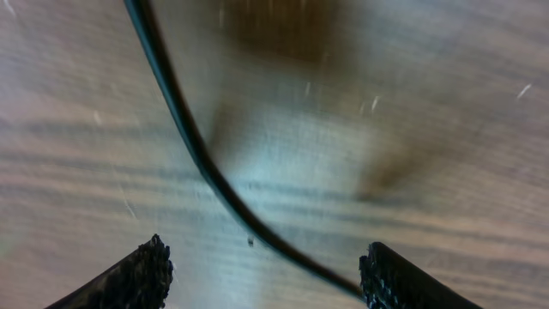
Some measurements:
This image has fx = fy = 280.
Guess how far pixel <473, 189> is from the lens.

Looks like 0.104 meters.

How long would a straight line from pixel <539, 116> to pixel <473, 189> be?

Roughly 0.032 meters in a straight line.

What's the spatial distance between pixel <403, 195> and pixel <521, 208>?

Around 0.044 meters, point to point.

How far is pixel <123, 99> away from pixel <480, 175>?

I get 0.136 meters.

